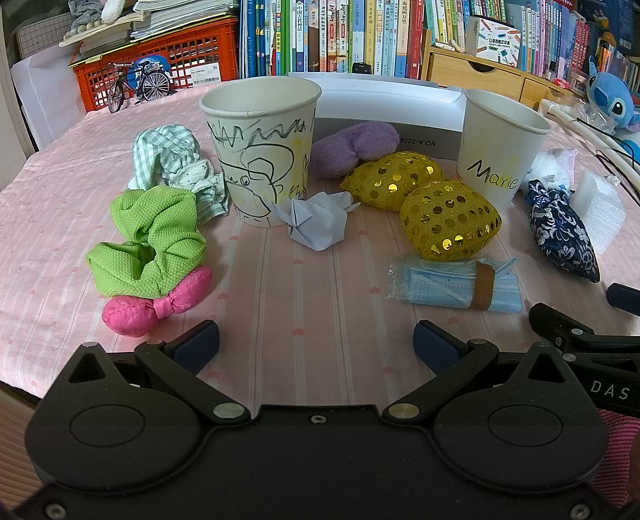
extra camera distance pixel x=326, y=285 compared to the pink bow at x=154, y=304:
4 centimeters
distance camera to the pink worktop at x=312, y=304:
16 centimeters
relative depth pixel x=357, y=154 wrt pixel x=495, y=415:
16 centimeters
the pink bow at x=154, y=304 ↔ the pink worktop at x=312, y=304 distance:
8 centimeters
